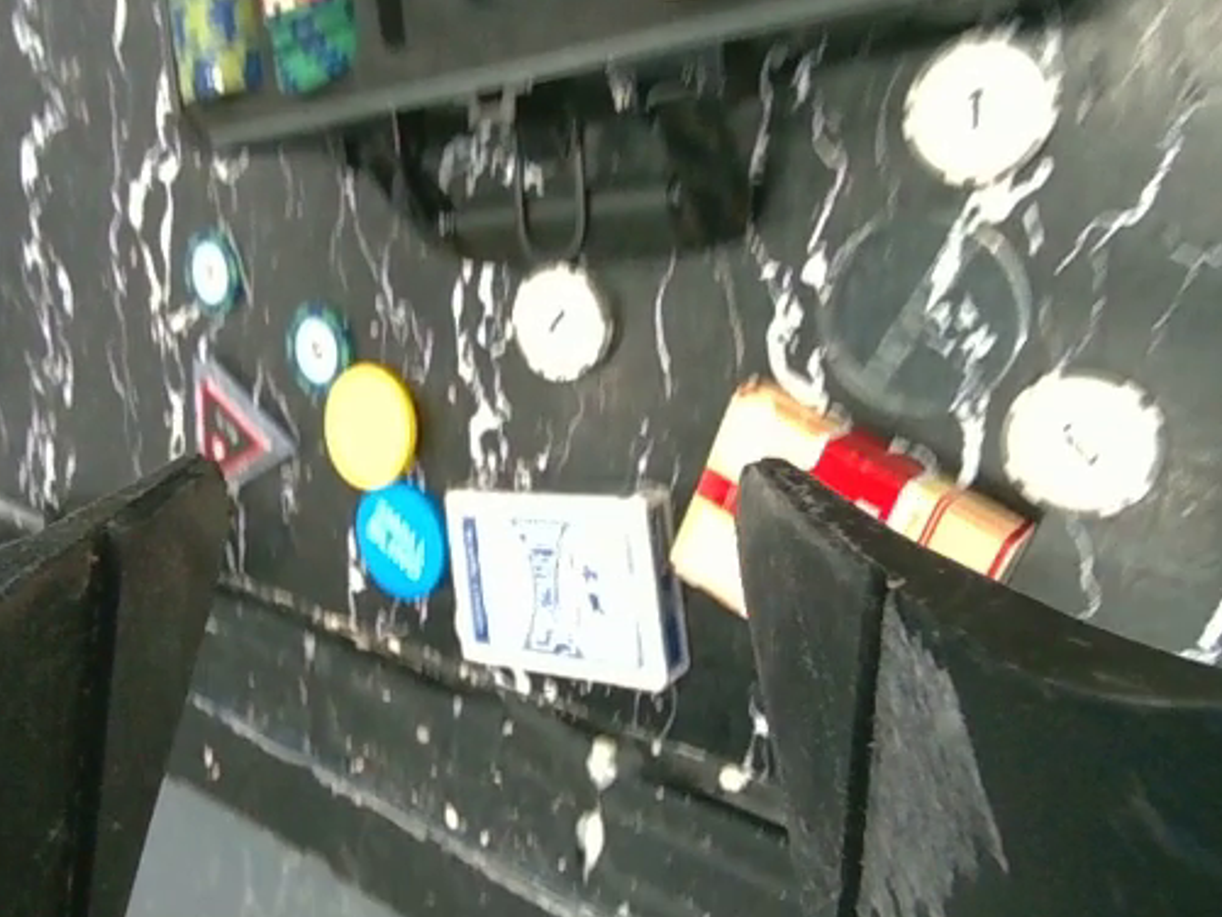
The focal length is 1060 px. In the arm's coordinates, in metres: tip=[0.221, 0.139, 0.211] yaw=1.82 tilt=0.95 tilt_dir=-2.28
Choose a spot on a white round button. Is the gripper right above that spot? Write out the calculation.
White round button: at (981, 98)
Going straight down, the gripper lands at: (927, 331)
Offset right in the image: about 0.011 m
Offset up in the image: about 0.065 m
Image right, in the arm's axes = (cos(yaw), sin(yaw)) = (cos(1.82), sin(1.82)) = (-0.247, 0.969)
Image up, in the arm's axes = (-sin(yaw), cos(yaw)) = (-0.969, -0.247)
Move = offset right * image right + offset up * image up = 0.011 * (-0.247, 0.969) + 0.065 * (-0.969, -0.247) = (-0.066, -0.005) m
New position = tip + move = (0.221, 0.139) + (-0.066, -0.005) = (0.155, 0.134) m
Distance to move = sqrt((-0.066)^2 + (-0.005)^2) = 0.066 m
Lined up (within 0.02 m)? 0.066 >= 0.02, so no
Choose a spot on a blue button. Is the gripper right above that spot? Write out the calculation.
Blue button: at (401, 537)
Going straight down, the gripper lands at: (927, 331)
Offset right in the image: about -0.212 m
Offset up in the image: about -0.103 m
Image right, in the arm's axes = (cos(yaw), sin(yaw)) = (cos(1.82), sin(1.82)) = (-0.247, 0.969)
Image up, in the arm's axes = (-sin(yaw), cos(yaw)) = (-0.969, -0.247)
Move = offset right * image right + offset up * image up = -0.212 * (-0.247, 0.969) + (-0.103) * (-0.969, -0.247) = (0.152, -0.180) m
New position = tip + move = (0.221, 0.139) + (0.152, -0.180) = (0.373, -0.041) m
Distance to move = sqrt(0.152^2 + (-0.180)^2) = 0.236 m
Lined up (within 0.02 m)? 0.236 >= 0.02, so no
